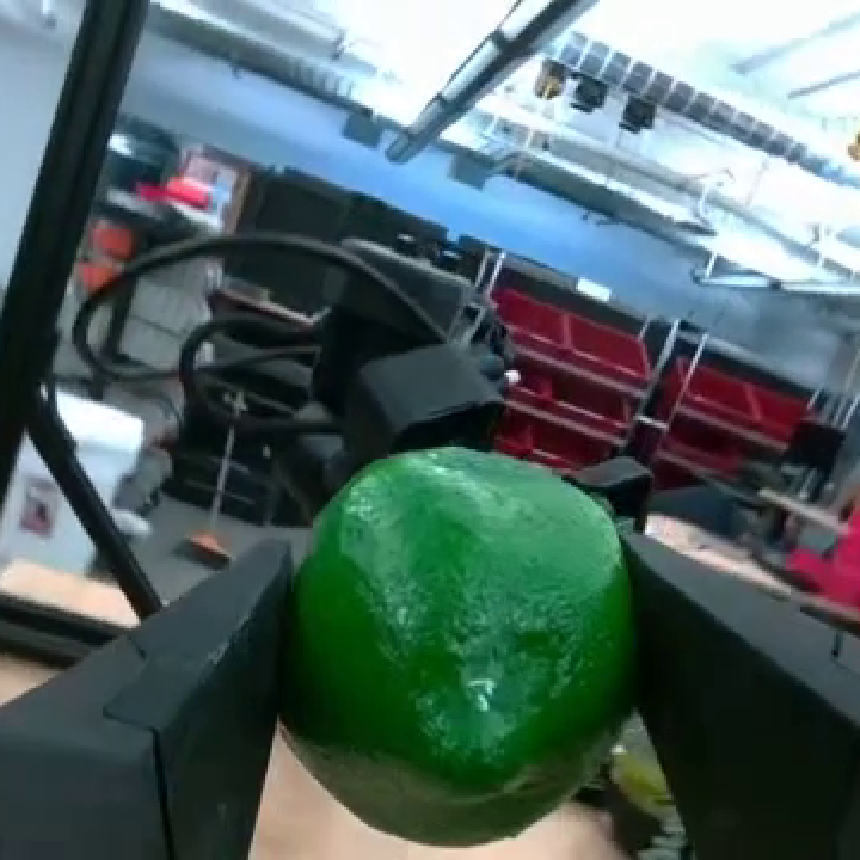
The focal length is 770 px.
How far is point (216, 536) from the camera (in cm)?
319.9
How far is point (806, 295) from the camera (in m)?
4.74
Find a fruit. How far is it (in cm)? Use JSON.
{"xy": [462, 631], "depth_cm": 8.2}
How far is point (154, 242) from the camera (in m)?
2.33
